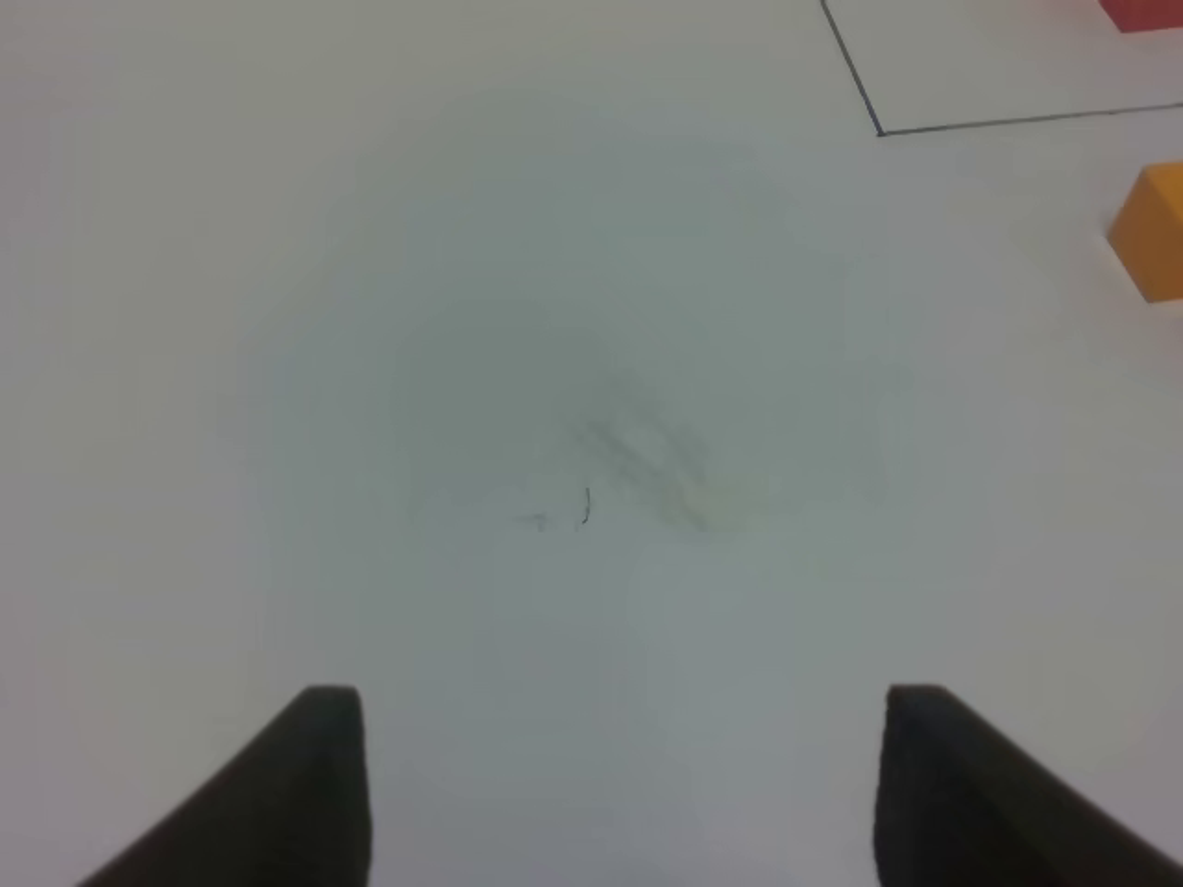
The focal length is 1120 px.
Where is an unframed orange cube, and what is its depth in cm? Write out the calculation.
Position in the image: (1156, 226)
Edges: (1145, 167), (1145, 298)
Size in pixels = 298 - 167 = 131 px
Real size ≈ 4.8 cm
Distance = focal length * real size / size in pixels = 1120 * 4.8 / 131 = 41.0 cm
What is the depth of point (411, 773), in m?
0.333
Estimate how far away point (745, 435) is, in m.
0.399
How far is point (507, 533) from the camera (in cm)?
37.8
